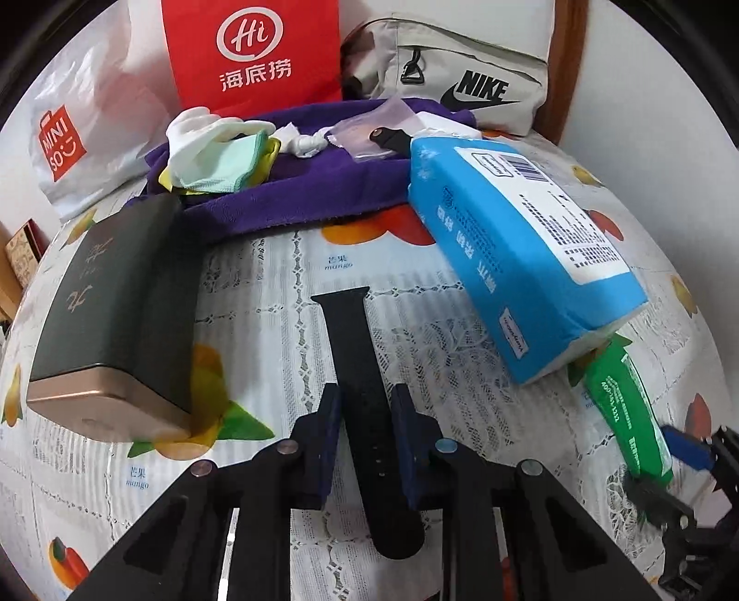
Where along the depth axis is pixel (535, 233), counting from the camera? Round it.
0.11 metres
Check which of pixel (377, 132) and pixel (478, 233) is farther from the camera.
Pixel (377, 132)
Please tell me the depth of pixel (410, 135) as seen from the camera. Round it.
0.22 metres
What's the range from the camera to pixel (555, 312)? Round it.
0.09 metres
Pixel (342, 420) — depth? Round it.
0.12 metres
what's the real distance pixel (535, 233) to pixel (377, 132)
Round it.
0.20 metres
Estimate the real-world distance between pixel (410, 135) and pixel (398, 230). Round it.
0.11 metres
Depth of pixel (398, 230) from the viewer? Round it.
0.19 metres
